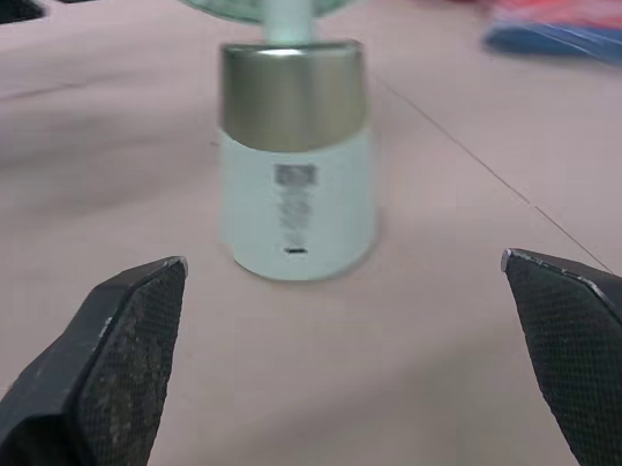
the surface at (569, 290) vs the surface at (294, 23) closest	the surface at (569, 290)
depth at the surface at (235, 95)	173 mm
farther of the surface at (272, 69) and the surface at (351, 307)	the surface at (351, 307)
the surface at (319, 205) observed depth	186 mm
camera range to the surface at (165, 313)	87 mm
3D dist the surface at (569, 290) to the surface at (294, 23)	136 mm
